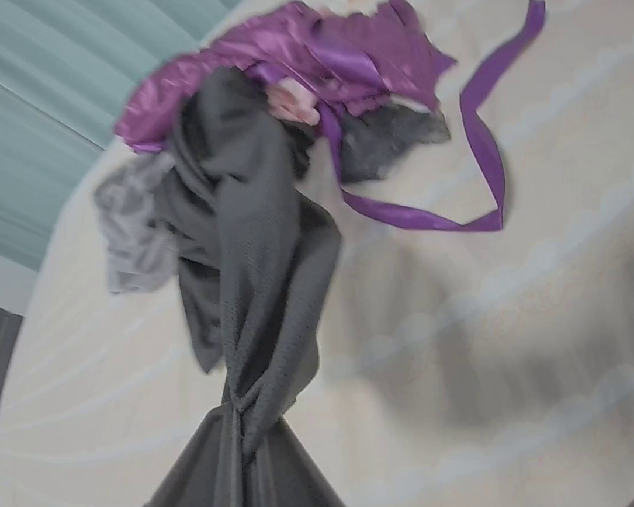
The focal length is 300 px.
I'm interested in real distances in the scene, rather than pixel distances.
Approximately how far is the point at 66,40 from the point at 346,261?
5.216 feet

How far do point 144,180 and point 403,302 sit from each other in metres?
0.285

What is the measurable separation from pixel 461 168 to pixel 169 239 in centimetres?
28.6

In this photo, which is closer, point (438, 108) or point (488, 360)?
point (488, 360)

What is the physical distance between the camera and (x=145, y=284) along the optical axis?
0.321 meters

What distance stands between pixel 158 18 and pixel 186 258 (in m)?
1.341

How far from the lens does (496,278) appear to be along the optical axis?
0.165 m

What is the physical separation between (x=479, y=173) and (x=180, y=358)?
0.968 ft

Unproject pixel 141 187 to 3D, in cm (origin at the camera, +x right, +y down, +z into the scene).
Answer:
(-19.0, -7.5, 28.9)

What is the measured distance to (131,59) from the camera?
1058mm

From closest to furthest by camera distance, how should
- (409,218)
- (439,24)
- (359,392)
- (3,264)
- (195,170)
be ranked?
(359,392)
(409,218)
(195,170)
(439,24)
(3,264)

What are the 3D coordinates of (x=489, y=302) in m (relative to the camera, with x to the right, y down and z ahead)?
(0.096, 0.026, 0.162)

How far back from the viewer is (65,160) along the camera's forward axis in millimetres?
1310

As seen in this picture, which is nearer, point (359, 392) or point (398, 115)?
point (359, 392)

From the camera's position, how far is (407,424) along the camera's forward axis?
0.156 metres

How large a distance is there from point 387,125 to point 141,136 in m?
0.261

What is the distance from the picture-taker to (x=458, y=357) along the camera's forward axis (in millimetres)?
159

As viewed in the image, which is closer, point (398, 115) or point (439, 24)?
point (398, 115)

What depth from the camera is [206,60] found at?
0.944 feet

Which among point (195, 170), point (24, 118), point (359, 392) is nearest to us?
point (359, 392)

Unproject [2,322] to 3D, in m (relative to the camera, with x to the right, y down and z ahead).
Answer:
(-2.495, 0.590, 1.562)

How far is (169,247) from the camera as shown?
12.24 inches

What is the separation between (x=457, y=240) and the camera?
7.29 inches
